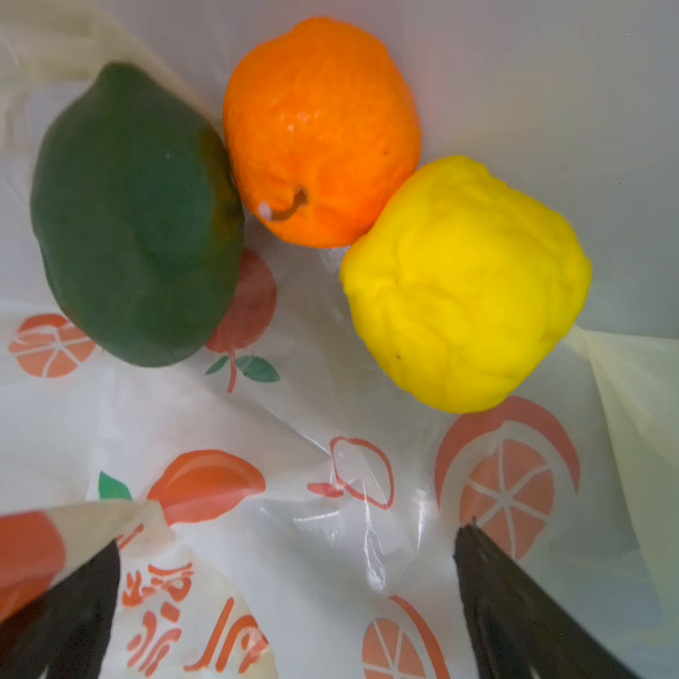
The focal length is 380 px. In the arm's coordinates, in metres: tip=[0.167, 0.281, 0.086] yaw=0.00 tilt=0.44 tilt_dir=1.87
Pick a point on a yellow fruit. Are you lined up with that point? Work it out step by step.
Yellow fruit: at (468, 270)
Where the gripper would land: (311, 443)
Error right in the image ≈ 0.047 m
Error up in the image ≈ 0.065 m
Image right, in the arm's axes = (cos(yaw), sin(yaw)) = (cos(0.00), sin(0.00)) = (1.000, 0.000)
Image up, in the arm's axes = (-sin(yaw), cos(yaw)) = (0.000, 1.000)
Move = error right · image right + error up · image up = 0.047 · (1.000, 0.000) + 0.065 · (0.000, 1.000) = (0.047, 0.065) m
New position = tip + move = (0.167, 0.281) + (0.047, 0.065) = (0.214, 0.346) m
Length of the move = √(0.047² + 0.065²) = 0.080 m
Lined up (within 0.02 m)? 0.080 ≥ 0.02, so no
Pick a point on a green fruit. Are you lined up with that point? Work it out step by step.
Green fruit: at (136, 210)
Where the gripper would land: (311, 443)
Error right in the image ≈ -0.049 m
Error up in the image ≈ 0.083 m
Image right, in the arm's axes = (cos(yaw), sin(yaw)) = (cos(0.00), sin(0.00)) = (1.000, 0.000)
Image up, in the arm's axes = (-sin(yaw), cos(yaw)) = (0.000, 1.000)
Move = error right · image right + error up · image up = -0.049 · (1.000, 0.000) + 0.083 · (0.000, 1.000) = (-0.049, 0.083) m
New position = tip + move = (0.167, 0.281) + (-0.049, 0.083) = (0.118, 0.364) m
Length of the move = √((-0.049)² + 0.083²) = 0.096 m
Lined up (within 0.02 m)? 0.096 ≥ 0.02, so no
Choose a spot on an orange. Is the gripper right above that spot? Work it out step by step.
Orange: at (317, 111)
Where the gripper would land: (311, 443)
Error right in the image ≈ 0.005 m
Error up in the image ≈ 0.109 m
Image right, in the arm's axes = (cos(yaw), sin(yaw)) = (cos(0.00), sin(0.00)) = (1.000, 0.000)
Image up, in the arm's axes = (-sin(yaw), cos(yaw)) = (0.000, 1.000)
Move = error right · image right + error up · image up = 0.005 · (1.000, 0.000) + 0.109 · (0.000, 1.000) = (0.005, 0.109) m
New position = tip + move = (0.167, 0.281) + (0.005, 0.109) = (0.172, 0.390) m
Length of the move = √(0.005² + 0.109²) = 0.109 m
Lined up (within 0.02 m)? 0.109 ≥ 0.02, so no
